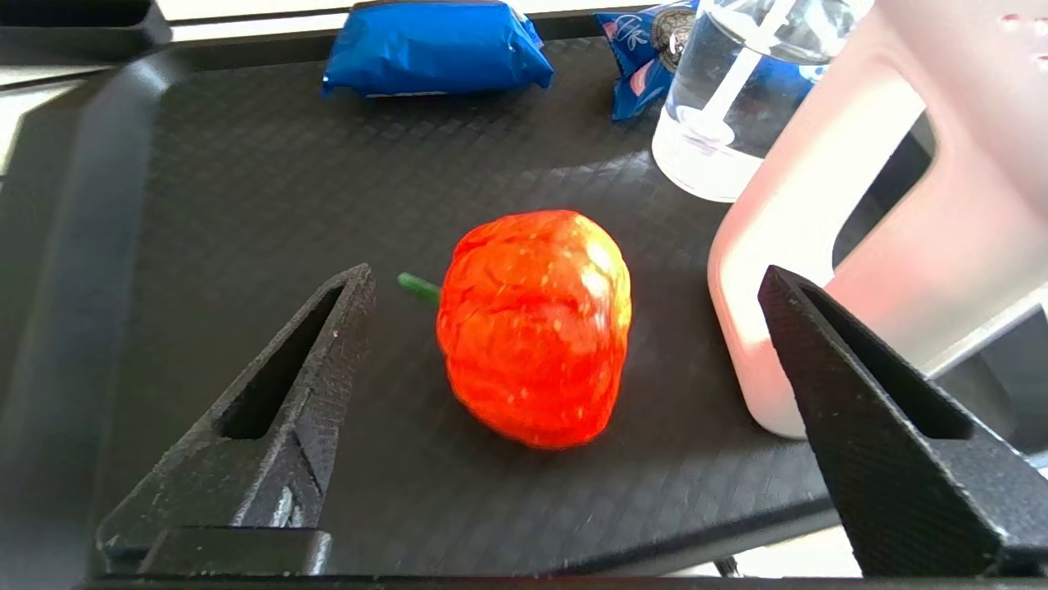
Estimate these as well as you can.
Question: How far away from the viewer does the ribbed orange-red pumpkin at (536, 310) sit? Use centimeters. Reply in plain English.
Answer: From the lens, the ribbed orange-red pumpkin at (536, 310) is about 15.0 centimeters away.

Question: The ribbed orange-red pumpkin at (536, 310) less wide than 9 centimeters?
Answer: yes

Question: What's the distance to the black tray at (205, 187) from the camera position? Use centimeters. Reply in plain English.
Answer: The black tray at (205, 187) sits 25.2 centimeters from the camera.

